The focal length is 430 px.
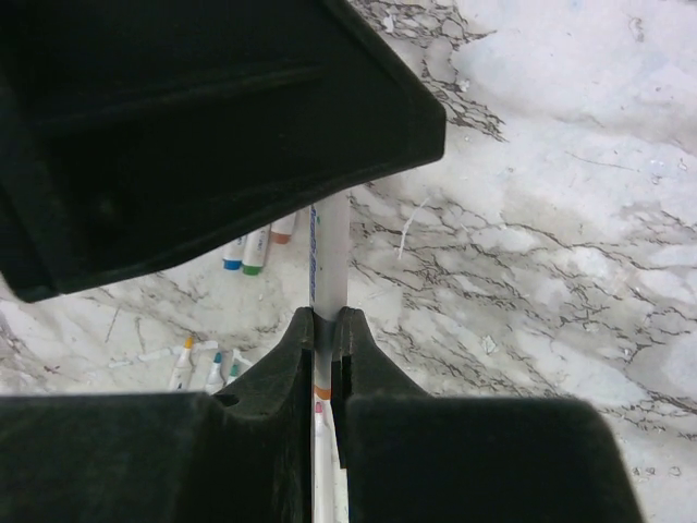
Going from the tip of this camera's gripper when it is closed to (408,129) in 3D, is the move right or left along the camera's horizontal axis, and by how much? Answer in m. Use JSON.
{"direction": "right", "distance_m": 0.020}

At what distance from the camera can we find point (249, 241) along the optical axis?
0.262 m

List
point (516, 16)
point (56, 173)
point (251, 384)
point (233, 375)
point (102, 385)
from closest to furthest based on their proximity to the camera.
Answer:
point (56, 173) < point (251, 384) < point (516, 16) < point (233, 375) < point (102, 385)

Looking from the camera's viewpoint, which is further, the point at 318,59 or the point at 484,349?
the point at 484,349

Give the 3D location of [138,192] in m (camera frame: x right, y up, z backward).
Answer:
(-0.035, 0.012, -0.071)

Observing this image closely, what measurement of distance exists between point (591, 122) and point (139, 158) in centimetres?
23.2

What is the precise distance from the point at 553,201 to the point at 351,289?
0.125m

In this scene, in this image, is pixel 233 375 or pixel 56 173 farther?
pixel 233 375

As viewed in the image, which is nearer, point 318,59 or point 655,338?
point 318,59

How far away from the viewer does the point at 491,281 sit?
24.5 centimetres

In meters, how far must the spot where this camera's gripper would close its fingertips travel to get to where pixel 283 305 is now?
0.129

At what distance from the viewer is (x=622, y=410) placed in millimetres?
237

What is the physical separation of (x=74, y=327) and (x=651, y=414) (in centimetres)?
37.6

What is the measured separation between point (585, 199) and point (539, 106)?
0.184 feet

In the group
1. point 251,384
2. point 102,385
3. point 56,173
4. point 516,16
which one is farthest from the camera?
point 102,385

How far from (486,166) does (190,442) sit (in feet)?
0.769

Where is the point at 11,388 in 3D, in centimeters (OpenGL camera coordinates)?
(-26.2, -9.6, -32.7)

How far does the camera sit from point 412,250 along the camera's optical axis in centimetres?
25.2

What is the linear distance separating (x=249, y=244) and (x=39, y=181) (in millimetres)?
204

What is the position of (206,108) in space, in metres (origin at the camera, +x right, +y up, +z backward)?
(-0.024, 0.025, -0.070)

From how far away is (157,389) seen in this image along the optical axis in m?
0.299

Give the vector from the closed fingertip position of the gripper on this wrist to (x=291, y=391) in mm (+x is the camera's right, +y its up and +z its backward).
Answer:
(-4, -5, 71)

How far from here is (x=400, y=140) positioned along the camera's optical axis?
0.312 feet

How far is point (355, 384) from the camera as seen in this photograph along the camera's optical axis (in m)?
0.082

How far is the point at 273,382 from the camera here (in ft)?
0.272

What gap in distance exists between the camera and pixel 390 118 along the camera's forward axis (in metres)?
0.091

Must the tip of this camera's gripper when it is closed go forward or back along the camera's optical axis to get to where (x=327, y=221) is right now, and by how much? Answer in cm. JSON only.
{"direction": "back", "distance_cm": 1.9}
